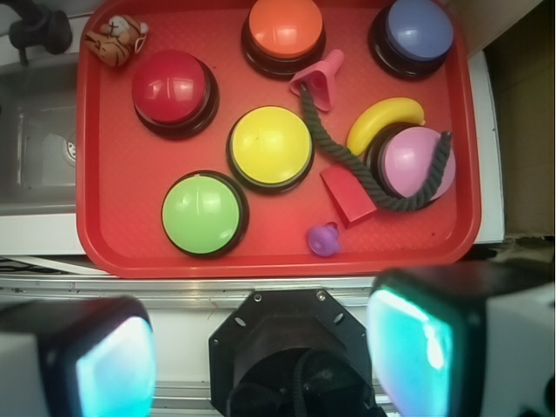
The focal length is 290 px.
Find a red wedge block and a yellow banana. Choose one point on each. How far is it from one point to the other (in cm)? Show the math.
Red wedge block: pixel (346, 195), depth ≈ 27.8 cm
Yellow banana: pixel (382, 121), depth ≈ 27.0 cm
Offset in the image plane ≈ 7.8 cm
Depth offset = 27.8 - 27.0 = 0.8 cm
Total distance = sqrt(offset in the image plane^2 + depth offset^2) = sqrt(7.8^2 + 0.8^2) = 7.8 cm
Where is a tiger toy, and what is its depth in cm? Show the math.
Position in the image: (114, 38)
Opposite edges: (106, 23), (133, 54)
Span in pixels = sqrt((133 - 106)^2 + (54 - 23)^2) = 41 px
Physical span ≈ 4.0 cm
Depth = focal length * physical span / span in pixels = 290 * 4.0 / 41 = 28.3 cm
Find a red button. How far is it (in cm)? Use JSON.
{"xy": [169, 87], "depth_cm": 25.6}
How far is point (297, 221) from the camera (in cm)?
29.1
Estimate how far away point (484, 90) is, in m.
0.303
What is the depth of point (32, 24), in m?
0.265
